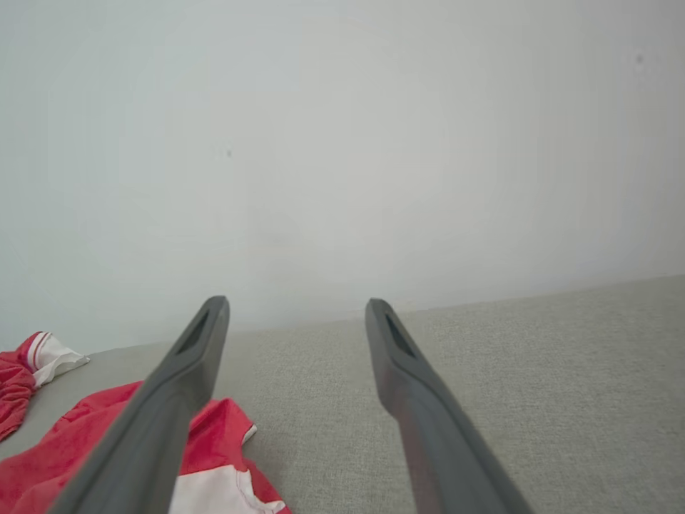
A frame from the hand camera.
The distance between the camera and pixel (7, 314) comes out to 88.4 cm.
The distance between the lens and pixel (391, 198) is 54.2 cm.
Of pixel (174, 202) and pixel (554, 365), the one farther from the camera is pixel (174, 202).
Of pixel (440, 56) and pixel (627, 380), the one sitting further away is pixel (440, 56).
The distance separating pixel (391, 198) and pixel (494, 84) is roughly 19.2 cm.
